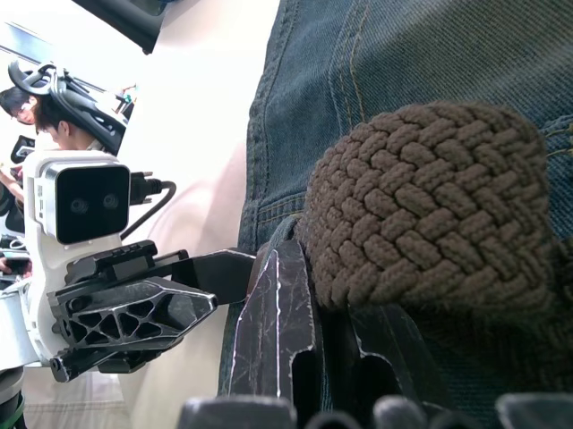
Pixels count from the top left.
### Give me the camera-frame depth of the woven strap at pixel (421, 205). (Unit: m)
Around 0.061 metres

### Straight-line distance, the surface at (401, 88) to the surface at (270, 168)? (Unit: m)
Around 0.086 metres

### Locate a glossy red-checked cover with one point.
The camera can't see the glossy red-checked cover from here.

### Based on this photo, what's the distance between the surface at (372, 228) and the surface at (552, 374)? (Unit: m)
Around 0.048 metres

